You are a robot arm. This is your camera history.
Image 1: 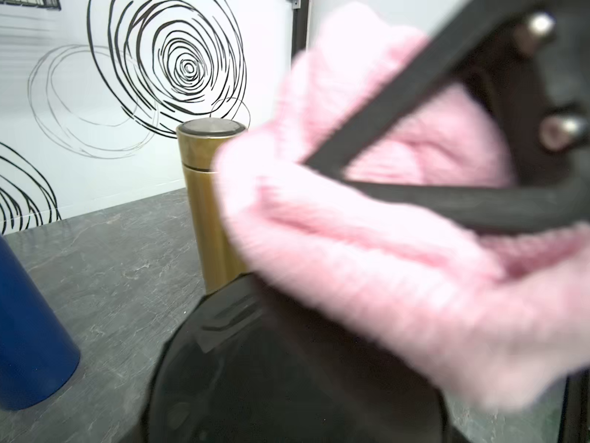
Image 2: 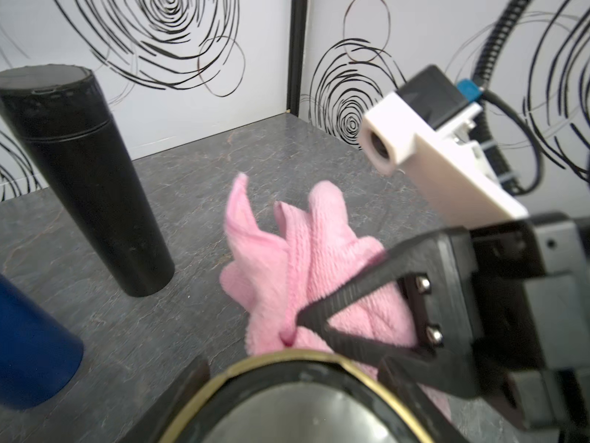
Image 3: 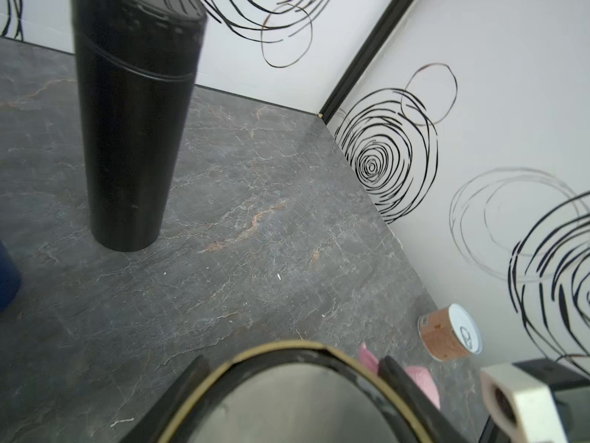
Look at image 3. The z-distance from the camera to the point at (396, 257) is 53.1 cm.
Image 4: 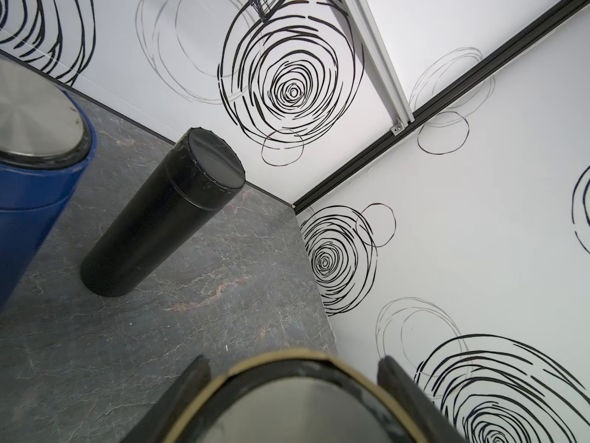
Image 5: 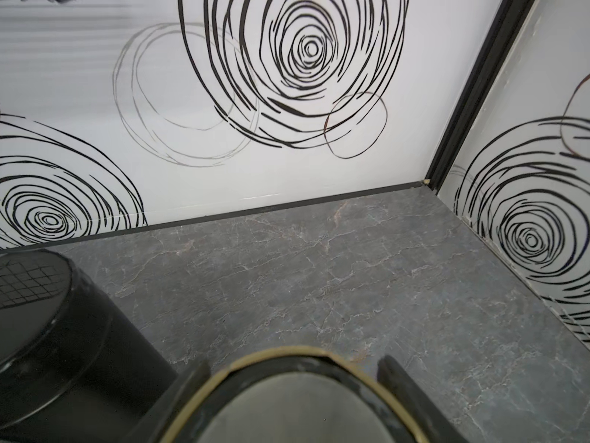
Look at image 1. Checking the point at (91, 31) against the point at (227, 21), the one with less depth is the point at (91, 31).
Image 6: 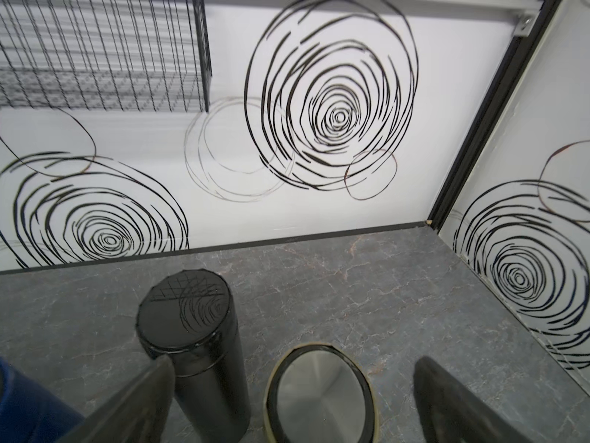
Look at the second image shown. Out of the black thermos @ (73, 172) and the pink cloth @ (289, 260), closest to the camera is the pink cloth.
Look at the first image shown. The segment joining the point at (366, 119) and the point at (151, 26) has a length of 62.0 cm.
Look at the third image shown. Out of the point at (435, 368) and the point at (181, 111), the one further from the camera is the point at (435, 368).
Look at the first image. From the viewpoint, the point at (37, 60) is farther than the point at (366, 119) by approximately 34.6 cm.
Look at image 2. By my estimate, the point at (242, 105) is 66.5 cm from the camera.
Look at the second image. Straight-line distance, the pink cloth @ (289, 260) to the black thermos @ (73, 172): 18.9 cm.
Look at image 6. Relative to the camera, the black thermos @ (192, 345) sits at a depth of 15.2 cm.
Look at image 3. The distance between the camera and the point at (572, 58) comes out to 38.9 cm.
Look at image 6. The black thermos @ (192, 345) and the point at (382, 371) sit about 31.2 cm from each other.
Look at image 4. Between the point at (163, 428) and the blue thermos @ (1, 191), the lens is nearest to the point at (163, 428).
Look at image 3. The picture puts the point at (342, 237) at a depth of 46.7 cm.
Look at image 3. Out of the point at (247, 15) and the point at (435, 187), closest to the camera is the point at (247, 15).
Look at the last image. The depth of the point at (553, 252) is 42.9 cm.
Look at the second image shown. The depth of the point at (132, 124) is 51.6 cm.
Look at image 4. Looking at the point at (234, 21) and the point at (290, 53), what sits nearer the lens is the point at (234, 21).
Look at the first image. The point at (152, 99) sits 54.0 cm from the camera.
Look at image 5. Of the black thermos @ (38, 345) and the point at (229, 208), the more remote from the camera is the point at (229, 208).
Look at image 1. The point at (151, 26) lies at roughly 49.3 cm from the camera.
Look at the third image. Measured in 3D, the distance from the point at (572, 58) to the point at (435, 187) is 26.4 cm.
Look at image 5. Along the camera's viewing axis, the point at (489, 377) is 28.7 cm out.
